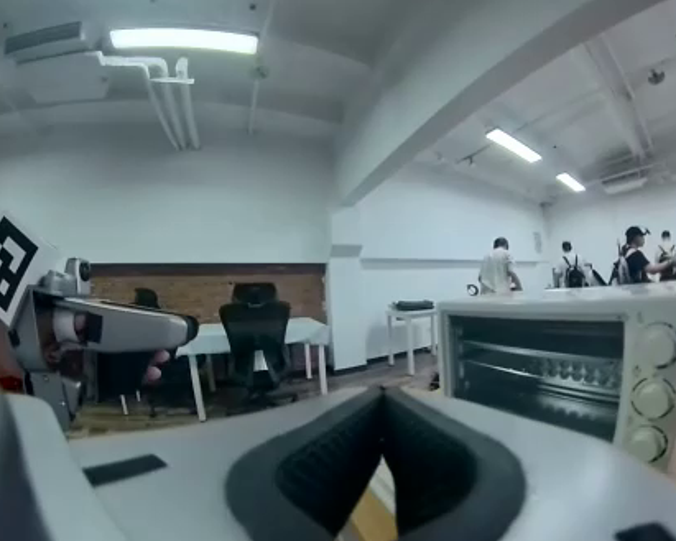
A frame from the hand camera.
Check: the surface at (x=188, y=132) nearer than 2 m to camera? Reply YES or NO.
NO.

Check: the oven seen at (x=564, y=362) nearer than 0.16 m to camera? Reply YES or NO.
NO.

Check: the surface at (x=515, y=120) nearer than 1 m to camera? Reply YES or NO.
NO.

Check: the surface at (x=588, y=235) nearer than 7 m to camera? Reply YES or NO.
YES.

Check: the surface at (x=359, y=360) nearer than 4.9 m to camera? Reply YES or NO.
YES.

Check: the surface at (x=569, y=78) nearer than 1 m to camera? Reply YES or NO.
NO.

